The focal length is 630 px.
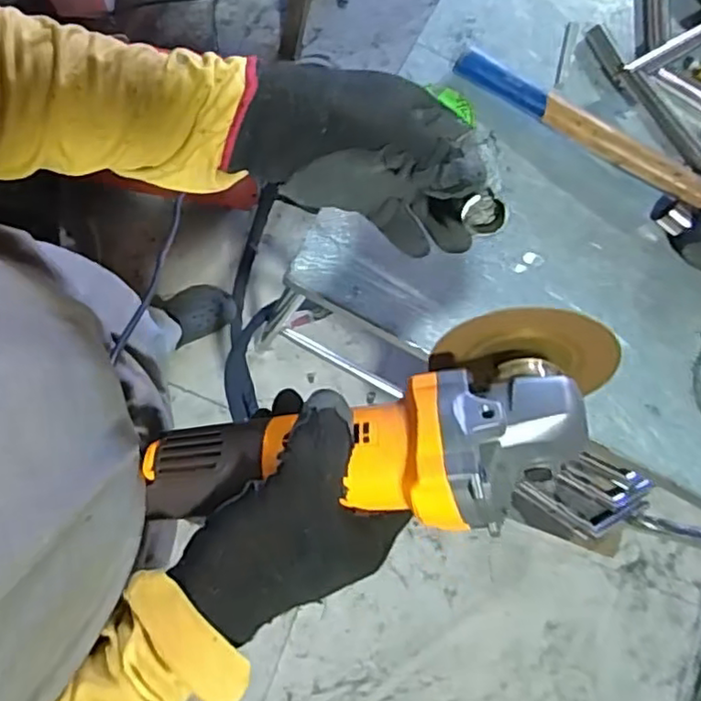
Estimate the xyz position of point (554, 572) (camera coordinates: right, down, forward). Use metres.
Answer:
(0.400, 0.439, 1.468)

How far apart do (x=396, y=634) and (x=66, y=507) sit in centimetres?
126.8

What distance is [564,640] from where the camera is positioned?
150.4cm

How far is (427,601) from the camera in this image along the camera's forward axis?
1439 mm

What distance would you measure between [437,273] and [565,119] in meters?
0.18

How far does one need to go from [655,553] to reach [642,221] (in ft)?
3.65

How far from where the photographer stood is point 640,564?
5.046ft

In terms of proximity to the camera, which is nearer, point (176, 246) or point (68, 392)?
point (68, 392)

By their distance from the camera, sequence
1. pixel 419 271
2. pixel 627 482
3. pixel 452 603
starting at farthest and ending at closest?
pixel 452 603 → pixel 627 482 → pixel 419 271

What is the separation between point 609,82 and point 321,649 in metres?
1.21

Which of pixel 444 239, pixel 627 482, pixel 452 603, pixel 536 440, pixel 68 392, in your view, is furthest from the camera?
pixel 452 603

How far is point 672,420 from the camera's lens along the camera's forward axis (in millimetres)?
608

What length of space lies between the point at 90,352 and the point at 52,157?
0.12 metres

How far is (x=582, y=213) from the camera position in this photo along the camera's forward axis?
62.1 cm

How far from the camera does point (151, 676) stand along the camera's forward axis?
331 mm

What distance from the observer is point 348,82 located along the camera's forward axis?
34.7 cm

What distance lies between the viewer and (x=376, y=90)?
0.35 m

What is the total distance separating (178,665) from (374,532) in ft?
0.40

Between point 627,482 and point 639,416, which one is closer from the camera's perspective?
point 639,416

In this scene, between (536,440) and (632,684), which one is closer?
(536,440)

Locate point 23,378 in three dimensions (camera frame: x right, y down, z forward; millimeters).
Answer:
(-152, 13, 274)

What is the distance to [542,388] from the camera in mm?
346

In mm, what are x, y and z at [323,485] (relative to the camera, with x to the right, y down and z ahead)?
(-17, 66, 336)
